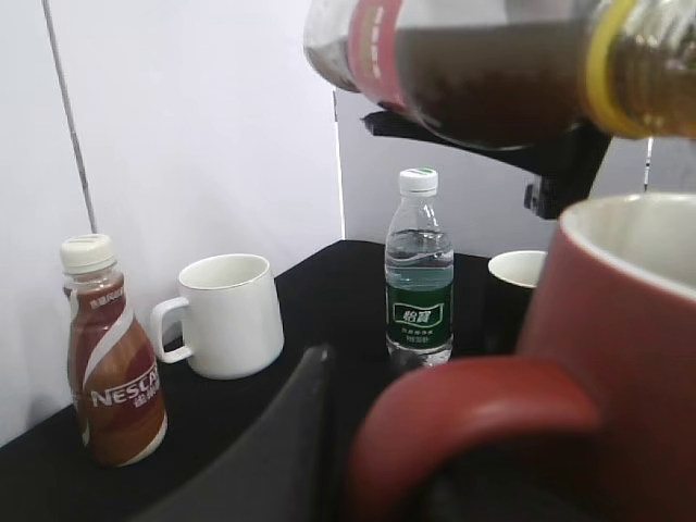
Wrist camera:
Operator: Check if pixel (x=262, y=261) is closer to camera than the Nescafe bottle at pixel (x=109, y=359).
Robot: no
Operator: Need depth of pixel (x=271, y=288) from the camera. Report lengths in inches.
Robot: 20 in, roughly.
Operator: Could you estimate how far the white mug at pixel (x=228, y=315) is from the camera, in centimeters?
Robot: Close to 46 cm.
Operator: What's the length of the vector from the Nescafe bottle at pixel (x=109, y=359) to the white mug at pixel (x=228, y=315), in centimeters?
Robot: Around 12 cm, point to point.
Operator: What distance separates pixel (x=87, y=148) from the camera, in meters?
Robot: Roughly 0.45 m from the viewpoint.
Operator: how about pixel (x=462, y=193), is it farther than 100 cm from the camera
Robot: no
